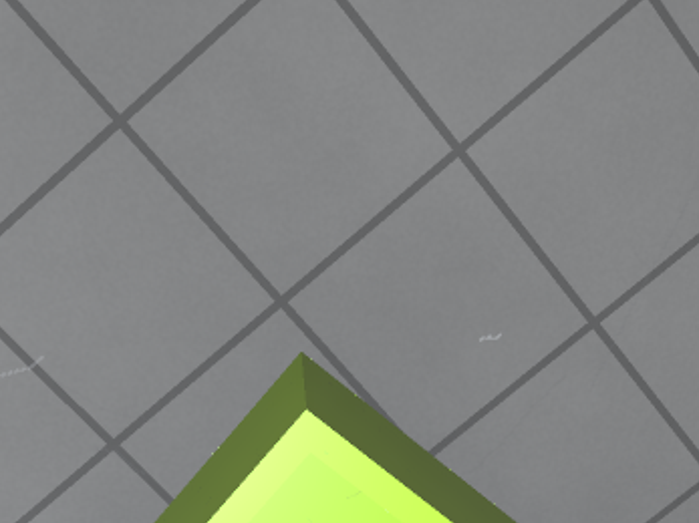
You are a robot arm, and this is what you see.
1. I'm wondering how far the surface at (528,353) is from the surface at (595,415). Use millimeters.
15 millimeters
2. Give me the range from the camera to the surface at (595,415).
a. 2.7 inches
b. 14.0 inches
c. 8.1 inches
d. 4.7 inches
d
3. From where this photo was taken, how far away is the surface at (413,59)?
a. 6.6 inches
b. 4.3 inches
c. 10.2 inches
b
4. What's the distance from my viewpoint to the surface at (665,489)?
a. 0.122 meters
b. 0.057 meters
a
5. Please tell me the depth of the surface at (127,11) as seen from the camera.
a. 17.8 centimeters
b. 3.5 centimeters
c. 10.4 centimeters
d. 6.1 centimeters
c
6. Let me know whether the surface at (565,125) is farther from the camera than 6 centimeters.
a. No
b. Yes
b
